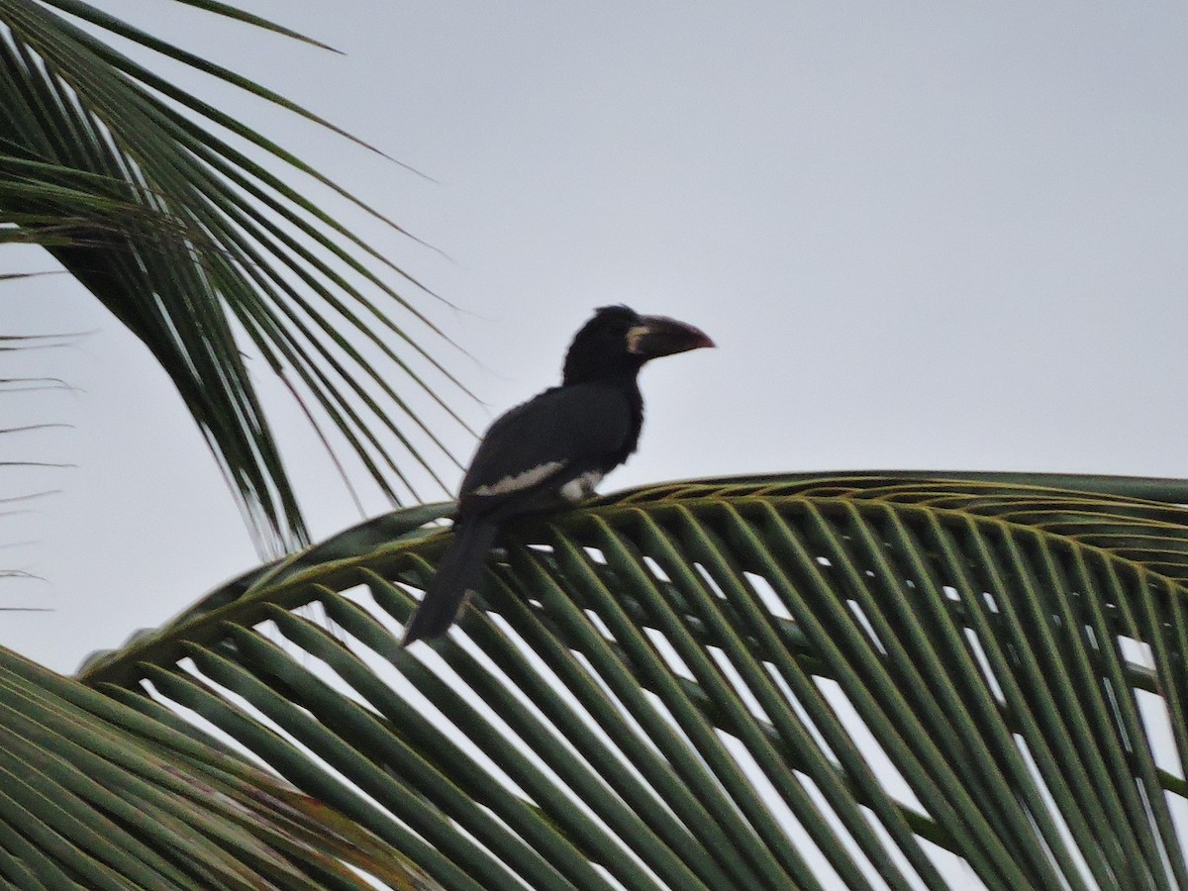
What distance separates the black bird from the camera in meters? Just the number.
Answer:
1.94
